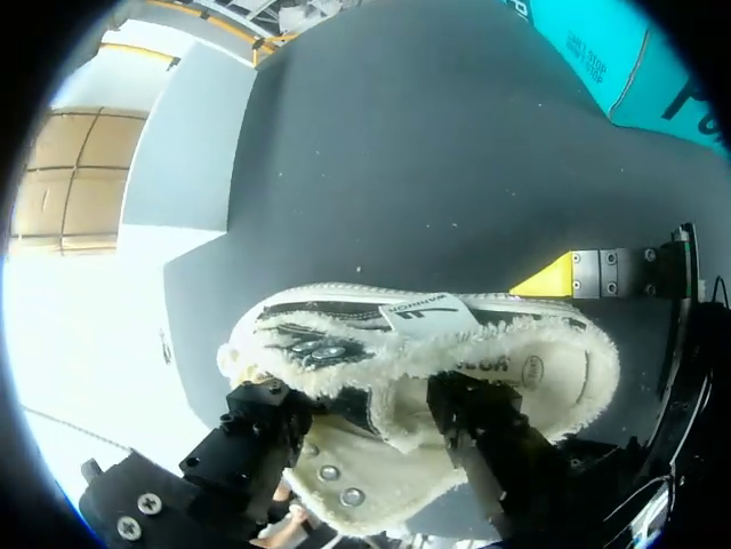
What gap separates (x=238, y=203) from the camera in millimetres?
245

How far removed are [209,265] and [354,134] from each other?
261 mm

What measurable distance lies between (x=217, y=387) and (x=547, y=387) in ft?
1.361

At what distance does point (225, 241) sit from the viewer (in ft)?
0.847

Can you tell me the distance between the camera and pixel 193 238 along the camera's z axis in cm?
25.3

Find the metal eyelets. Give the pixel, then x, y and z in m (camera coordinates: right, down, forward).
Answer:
(331, 471), at (-0.020, 0.093, 0.091)

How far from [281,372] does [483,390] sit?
0.070 m

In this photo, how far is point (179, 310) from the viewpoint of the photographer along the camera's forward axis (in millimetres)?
369

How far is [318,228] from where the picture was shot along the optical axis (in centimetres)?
18.6

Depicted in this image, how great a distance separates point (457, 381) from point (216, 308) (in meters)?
0.310

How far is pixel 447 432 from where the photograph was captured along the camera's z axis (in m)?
0.075

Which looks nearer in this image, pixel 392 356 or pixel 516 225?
pixel 392 356

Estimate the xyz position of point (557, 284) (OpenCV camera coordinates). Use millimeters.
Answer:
(80, 1, 81)

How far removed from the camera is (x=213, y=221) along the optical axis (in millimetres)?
236

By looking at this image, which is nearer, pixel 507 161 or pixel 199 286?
pixel 507 161

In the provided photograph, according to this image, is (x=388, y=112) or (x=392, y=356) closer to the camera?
(x=392, y=356)

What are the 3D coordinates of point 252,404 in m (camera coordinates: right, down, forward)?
(-0.042, 0.043, 0.070)

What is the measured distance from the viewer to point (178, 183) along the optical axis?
186mm
